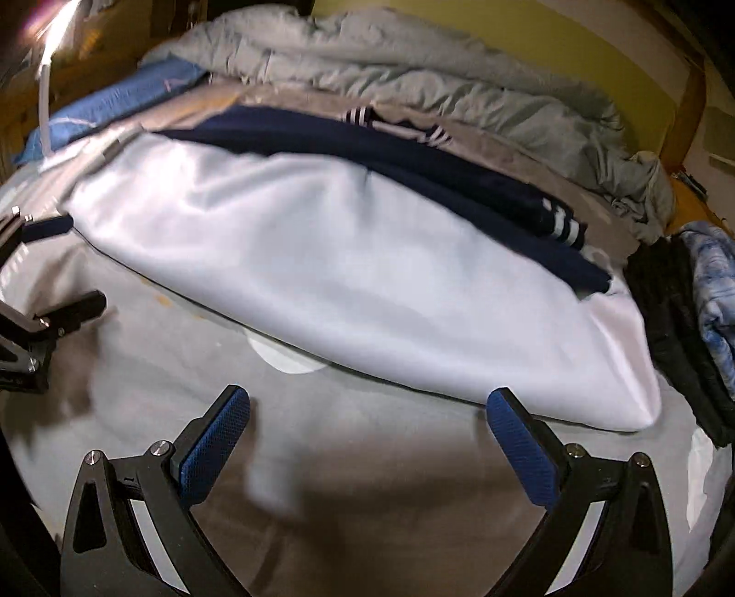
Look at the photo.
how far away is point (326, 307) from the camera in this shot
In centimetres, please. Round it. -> approximately 14 cm
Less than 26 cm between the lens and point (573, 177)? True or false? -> false
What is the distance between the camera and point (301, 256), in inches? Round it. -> approximately 6 in
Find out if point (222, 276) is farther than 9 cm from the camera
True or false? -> true
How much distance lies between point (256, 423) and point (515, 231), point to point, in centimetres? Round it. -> approximately 23 cm
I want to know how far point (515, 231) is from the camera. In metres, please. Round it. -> approximately 0.21 m
